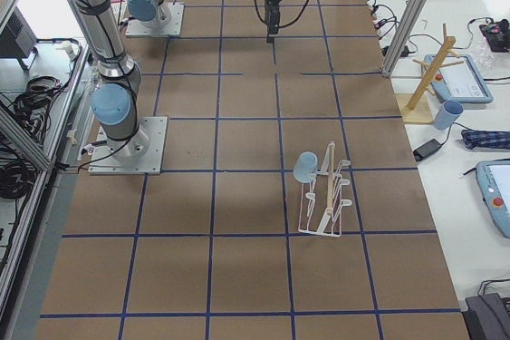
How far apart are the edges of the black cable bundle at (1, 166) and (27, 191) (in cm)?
24.0
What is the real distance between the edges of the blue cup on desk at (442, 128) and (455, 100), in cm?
11.8
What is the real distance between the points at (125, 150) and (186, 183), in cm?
23.8
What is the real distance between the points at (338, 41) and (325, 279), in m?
1.092
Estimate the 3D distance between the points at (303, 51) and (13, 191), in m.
1.754
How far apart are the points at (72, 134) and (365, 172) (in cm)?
196.1
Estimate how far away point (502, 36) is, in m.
1.589
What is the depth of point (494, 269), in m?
1.079
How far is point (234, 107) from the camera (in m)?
1.330
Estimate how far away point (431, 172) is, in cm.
126.2
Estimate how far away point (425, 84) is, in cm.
129.0
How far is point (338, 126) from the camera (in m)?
1.274
